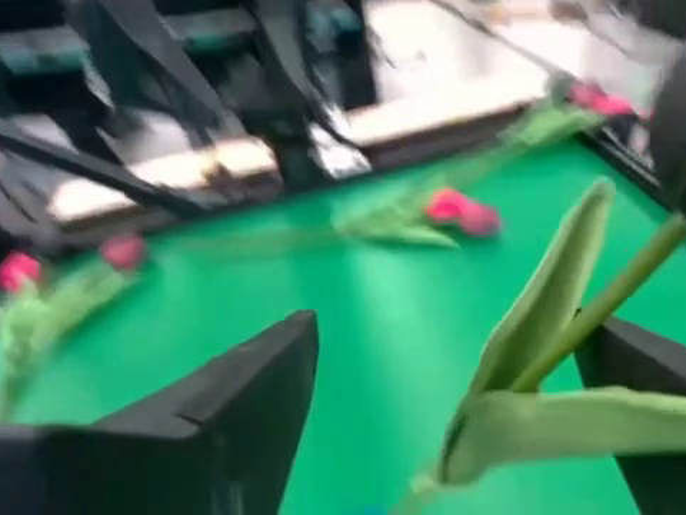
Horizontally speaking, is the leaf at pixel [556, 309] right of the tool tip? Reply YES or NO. YES
